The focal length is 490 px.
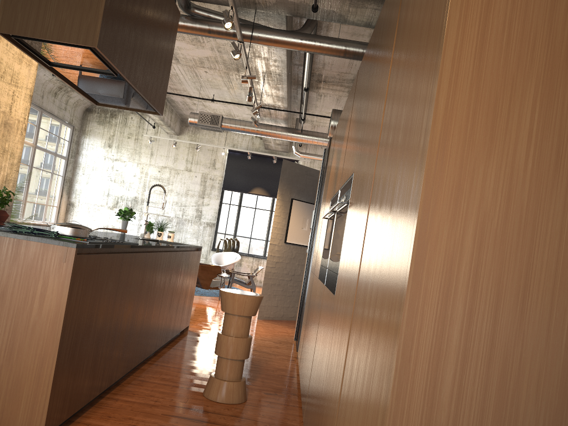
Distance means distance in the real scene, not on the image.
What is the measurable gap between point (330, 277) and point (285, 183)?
20.2ft

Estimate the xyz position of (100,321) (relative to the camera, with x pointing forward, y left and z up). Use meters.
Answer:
(3.62, 1.36, -0.69)

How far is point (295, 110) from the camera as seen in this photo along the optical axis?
541 inches

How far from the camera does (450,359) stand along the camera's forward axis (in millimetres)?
1323

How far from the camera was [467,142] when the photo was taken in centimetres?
135

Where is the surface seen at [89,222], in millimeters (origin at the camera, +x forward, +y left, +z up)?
(16906, 6704, 231)

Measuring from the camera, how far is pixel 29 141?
46.5ft

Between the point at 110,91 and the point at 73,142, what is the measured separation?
45.3 feet

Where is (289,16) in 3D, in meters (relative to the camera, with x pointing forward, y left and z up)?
(7.56, -0.09, 3.26)

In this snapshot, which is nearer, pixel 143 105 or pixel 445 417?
pixel 445 417

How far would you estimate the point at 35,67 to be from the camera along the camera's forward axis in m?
7.21

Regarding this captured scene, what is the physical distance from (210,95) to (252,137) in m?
3.51

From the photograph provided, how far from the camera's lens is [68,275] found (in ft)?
9.87

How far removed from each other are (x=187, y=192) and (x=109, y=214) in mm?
2782

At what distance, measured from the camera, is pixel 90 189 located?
16.9 meters

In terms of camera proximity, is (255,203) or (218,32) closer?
(218,32)

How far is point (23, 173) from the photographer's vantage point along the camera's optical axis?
14090mm

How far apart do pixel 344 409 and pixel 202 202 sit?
50.0ft

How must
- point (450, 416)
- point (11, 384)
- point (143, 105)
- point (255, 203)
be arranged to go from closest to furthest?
point (450, 416)
point (11, 384)
point (143, 105)
point (255, 203)

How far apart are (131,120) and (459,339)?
17207 millimetres

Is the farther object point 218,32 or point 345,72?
point 345,72

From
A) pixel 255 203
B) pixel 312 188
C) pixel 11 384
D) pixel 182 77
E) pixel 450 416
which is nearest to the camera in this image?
pixel 450 416

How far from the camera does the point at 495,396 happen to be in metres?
1.32
